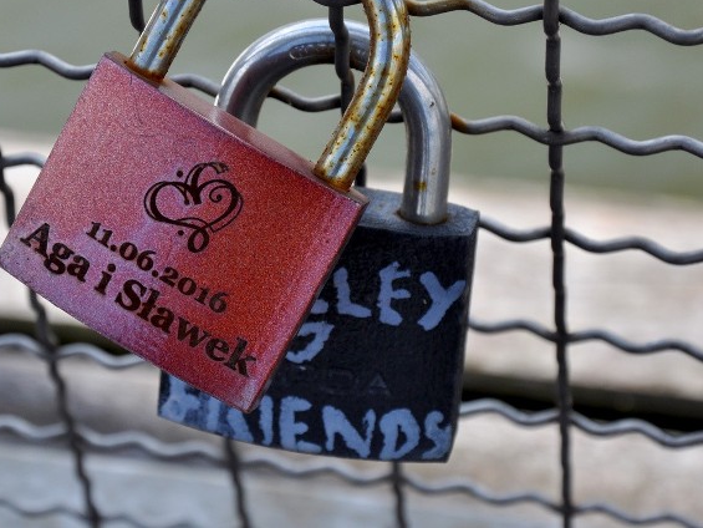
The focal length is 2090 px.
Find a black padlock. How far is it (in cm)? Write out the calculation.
Position in the image: (367, 297)
Edges: (356, 457), (367, 31)
Size in the image = sqrt((367 - 356)**2 + (457 - 31)**2) = 426 px
Actual size ~ 7.2 cm
Depth = focal length * actual size / size in the image = 2090 * 7.2 / 426 = 35.3 cm
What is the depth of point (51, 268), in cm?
32.1
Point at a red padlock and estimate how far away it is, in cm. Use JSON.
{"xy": [205, 188], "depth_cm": 31.5}
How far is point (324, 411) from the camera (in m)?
0.362
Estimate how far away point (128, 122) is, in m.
0.317
